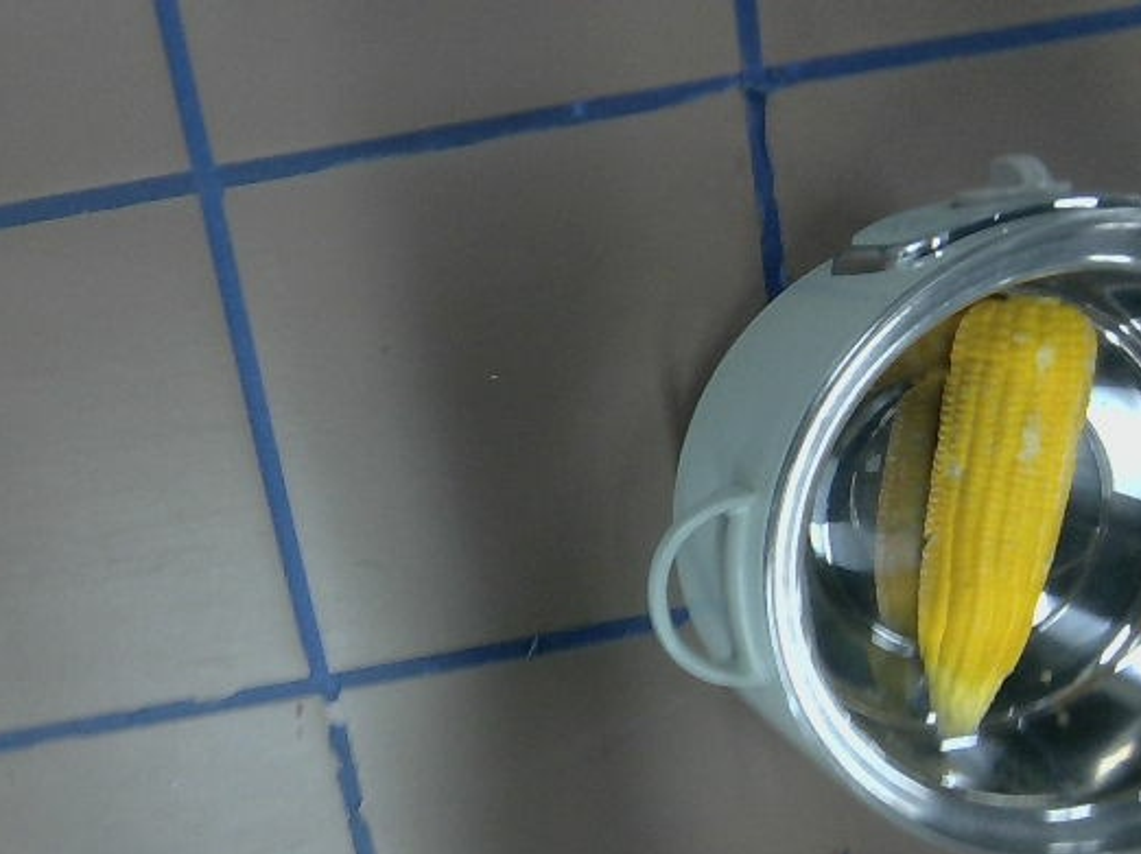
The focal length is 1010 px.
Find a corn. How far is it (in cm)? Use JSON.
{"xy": [1019, 383], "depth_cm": 38.9}
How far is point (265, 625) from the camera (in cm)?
48.2
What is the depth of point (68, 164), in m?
0.439
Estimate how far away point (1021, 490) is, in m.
0.395
